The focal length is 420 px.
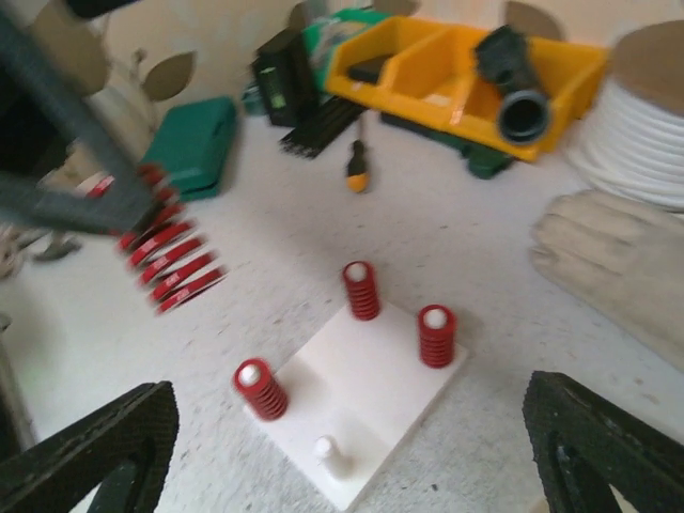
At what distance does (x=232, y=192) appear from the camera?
1.898ft

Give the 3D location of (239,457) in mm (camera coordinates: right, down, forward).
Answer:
(-80, 164, 334)

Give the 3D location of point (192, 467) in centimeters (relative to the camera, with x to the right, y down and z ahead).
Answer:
(-11.9, 17.3, 33.6)

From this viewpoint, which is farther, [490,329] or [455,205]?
[455,205]

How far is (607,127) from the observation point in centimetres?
41.7

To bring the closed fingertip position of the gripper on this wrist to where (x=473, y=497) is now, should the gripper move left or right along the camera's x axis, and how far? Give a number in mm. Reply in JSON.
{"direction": "right", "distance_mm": 94}

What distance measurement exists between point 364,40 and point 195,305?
0.50 m

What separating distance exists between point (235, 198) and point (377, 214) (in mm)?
203

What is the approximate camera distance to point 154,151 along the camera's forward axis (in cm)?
60.1

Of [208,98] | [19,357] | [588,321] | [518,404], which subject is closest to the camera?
[518,404]

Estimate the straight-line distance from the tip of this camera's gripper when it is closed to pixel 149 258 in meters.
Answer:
0.11

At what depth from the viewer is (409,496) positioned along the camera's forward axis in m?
0.30

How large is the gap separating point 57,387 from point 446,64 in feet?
2.18

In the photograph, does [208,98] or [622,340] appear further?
[208,98]

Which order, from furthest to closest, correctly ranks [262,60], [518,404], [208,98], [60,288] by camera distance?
1. [208,98]
2. [262,60]
3. [60,288]
4. [518,404]

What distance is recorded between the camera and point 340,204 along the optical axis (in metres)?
0.52

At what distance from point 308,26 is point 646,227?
682 millimetres

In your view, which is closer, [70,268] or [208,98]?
[70,268]

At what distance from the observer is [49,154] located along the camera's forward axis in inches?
7.48

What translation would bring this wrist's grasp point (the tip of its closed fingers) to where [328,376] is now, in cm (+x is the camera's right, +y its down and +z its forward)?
(-1.0, 7.1, 25.9)

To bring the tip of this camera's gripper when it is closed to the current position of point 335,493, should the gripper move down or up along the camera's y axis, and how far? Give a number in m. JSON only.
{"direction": "down", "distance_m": 0.137}

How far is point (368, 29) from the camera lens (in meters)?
0.67

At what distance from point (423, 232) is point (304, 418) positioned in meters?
0.24

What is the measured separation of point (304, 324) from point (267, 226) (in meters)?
0.16

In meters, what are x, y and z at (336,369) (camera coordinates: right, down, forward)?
(-0.002, 0.099, 0.358)

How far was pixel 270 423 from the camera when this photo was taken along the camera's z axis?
0.34 m

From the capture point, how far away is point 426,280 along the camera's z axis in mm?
421
